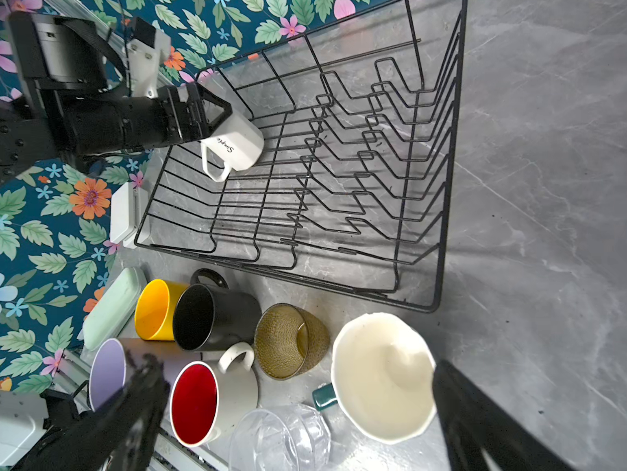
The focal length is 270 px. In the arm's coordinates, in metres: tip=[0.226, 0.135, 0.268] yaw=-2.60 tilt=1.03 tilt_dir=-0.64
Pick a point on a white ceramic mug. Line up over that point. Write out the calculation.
White ceramic mug: pixel (225, 393)
Going straight down, the gripper lands at: (420, 362)
Offset right in the image ≈ -0.212 m
Offset up in the image ≈ -0.030 m
Image right, in the arm's axes = (cos(yaw), sin(yaw)) = (cos(-2.60), sin(-2.60)) = (-0.857, -0.516)
Image up, in the arm's axes = (-sin(yaw), cos(yaw)) = (0.516, -0.857)
Move = offset right · image right + offset up · image up = -0.212 · (-0.857, -0.516) + (-0.030) · (0.516, -0.857) = (0.166, 0.135) m
Goal = tip + move = (0.226, 0.135) + (0.166, 0.135) = (0.392, 0.270) m
Distance to move = √(0.166² + 0.135²) = 0.214 m
Lined up to begin with (within 0.02 m)? 0.214 ≥ 0.02, so no
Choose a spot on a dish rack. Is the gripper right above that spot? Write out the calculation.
Dish rack: pixel (333, 217)
Going straight down, the gripper lands at: (420, 362)
Offset right in the image ≈ -0.084 m
Offset up in the image ≈ 0.181 m
Image right, in the arm's axes = (cos(yaw), sin(yaw)) = (cos(-2.60), sin(-2.60)) = (-0.857, -0.516)
Image up, in the arm's axes = (-sin(yaw), cos(yaw)) = (0.516, -0.857)
Move = offset right · image right + offset up · image up = -0.084 · (-0.857, -0.516) + 0.181 · (0.516, -0.857) = (0.165, -0.112) m
Goal = tip + move = (0.226, 0.135) + (0.165, -0.112) = (0.391, 0.023) m
Distance to move = √(0.165² + (-0.112)²) = 0.199 m
Lined up (within 0.02 m)? 0.199 ≥ 0.02, so no
